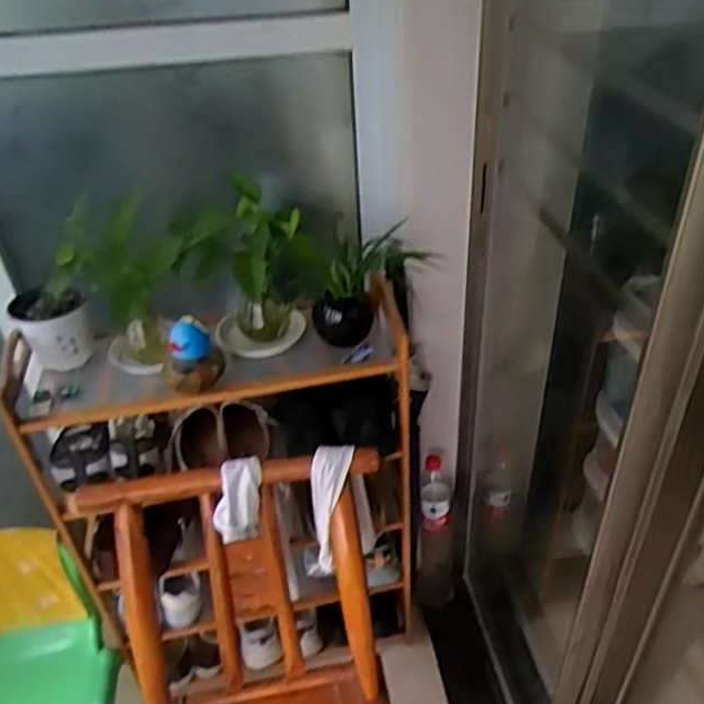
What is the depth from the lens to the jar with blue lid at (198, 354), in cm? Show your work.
Opposite edges: (191, 315), (191, 394)
Real span across the line of sight ≈ 12.0 cm
Apparent span = 394 - 315 = 79 px
Focal length ≈ 680 px
Distance from the camera = focal length * real span / apparent span = 680 * 12.0 / 79 = 103.3 cm
